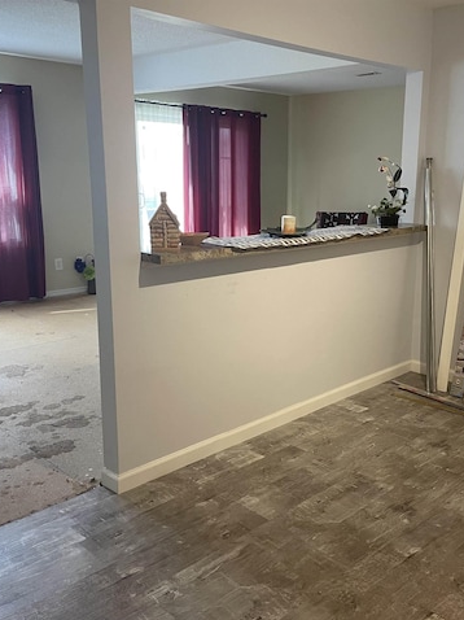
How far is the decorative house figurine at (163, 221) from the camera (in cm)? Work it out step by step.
Edges: (162, 191), (166, 250)
Physical size ≈ 25.4 cm
Apparent size = sqrt((166 - 162)^2 + (250 - 191)^2) = 59 px
Focal length ≈ 600 px
Distance = focal length * physical size / apparent size = 600 * 25.4 / 59 = 258.3 cm
